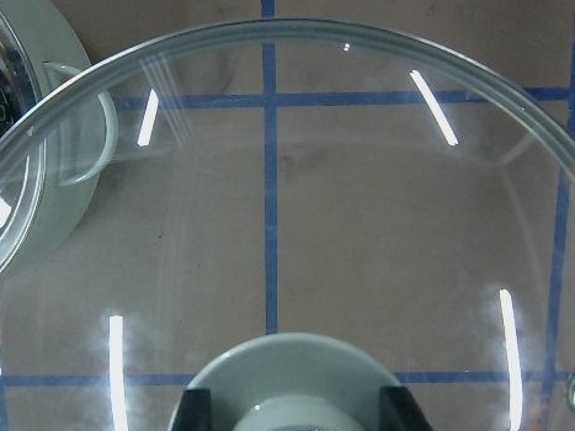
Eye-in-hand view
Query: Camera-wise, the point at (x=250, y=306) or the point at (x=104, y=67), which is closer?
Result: point at (x=104, y=67)
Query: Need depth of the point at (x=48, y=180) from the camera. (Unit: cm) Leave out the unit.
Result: 31.8
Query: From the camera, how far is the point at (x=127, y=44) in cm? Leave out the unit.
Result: 43.1
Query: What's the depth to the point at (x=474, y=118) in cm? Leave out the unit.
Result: 44.8
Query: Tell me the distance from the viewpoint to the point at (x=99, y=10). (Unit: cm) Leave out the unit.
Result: 42.5
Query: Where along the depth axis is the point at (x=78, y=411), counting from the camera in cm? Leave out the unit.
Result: 42.3
